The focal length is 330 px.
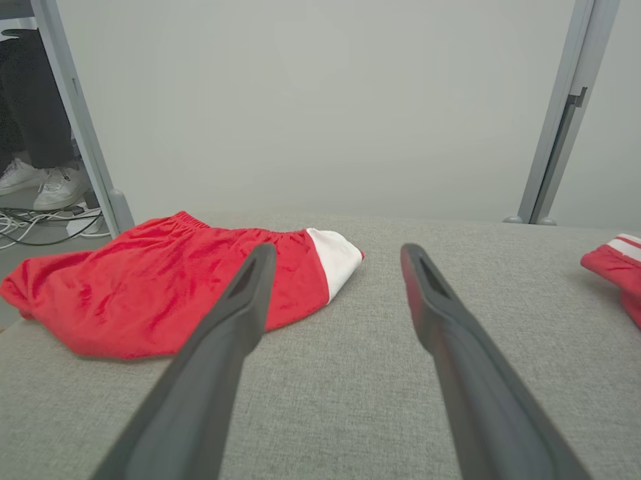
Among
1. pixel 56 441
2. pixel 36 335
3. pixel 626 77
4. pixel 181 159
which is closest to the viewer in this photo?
pixel 56 441

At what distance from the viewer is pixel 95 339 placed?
0.24 meters

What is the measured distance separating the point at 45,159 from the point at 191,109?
918mm

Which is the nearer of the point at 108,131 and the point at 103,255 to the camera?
the point at 103,255

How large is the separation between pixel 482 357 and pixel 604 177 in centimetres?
75.0

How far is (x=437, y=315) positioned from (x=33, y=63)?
1.55 m

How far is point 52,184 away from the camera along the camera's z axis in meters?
1.32

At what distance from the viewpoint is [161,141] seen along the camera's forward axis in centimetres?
75.4

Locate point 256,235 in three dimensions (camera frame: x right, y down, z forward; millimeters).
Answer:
(-61, -5, 329)

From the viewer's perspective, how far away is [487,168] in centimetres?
62.4

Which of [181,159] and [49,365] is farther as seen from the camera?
[181,159]

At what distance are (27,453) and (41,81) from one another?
1.40m

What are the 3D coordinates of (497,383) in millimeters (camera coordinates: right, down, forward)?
(34, 28, 61)

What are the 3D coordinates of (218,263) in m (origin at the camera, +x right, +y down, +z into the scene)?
(-0.092, 0.021, 0.310)

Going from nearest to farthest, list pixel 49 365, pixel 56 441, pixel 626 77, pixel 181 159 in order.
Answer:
1. pixel 56 441
2. pixel 49 365
3. pixel 626 77
4. pixel 181 159

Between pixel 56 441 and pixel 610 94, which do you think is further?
pixel 610 94

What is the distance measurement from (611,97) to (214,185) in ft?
2.67

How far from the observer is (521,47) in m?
0.51

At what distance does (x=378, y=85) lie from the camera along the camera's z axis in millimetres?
594

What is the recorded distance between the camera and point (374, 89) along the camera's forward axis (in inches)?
23.58

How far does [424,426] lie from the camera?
18.5 centimetres

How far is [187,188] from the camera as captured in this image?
80.6 centimetres

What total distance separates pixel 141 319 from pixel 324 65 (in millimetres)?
535
